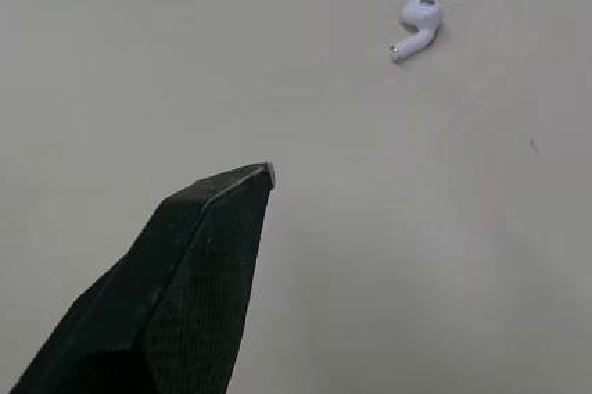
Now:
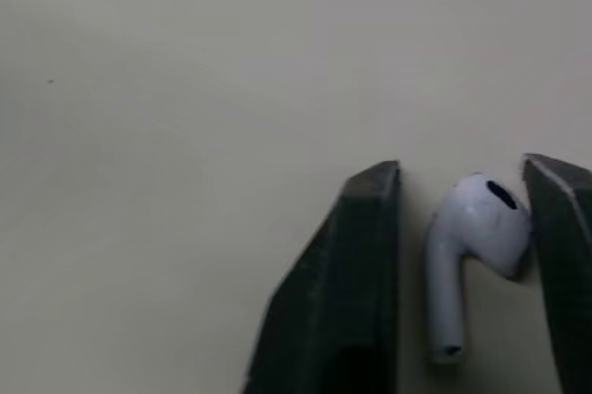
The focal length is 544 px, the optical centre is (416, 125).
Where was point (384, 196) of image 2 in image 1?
on the gripper
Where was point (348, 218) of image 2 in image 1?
on the gripper
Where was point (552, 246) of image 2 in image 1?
on the gripper
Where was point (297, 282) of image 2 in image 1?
on the gripper
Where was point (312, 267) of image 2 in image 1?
on the gripper
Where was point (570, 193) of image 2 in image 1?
on the gripper
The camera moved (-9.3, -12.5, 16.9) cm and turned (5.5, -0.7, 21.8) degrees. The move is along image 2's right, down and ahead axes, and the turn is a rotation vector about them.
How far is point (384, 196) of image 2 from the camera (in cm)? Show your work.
Same point in image 1: it moves with the camera, so can't triangulate
Estimated depth ≈ 7.5 cm
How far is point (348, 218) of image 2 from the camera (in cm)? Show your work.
Same point in image 1: it moves with the camera, so can't triangulate
Estimated depth ≈ 7.2 cm
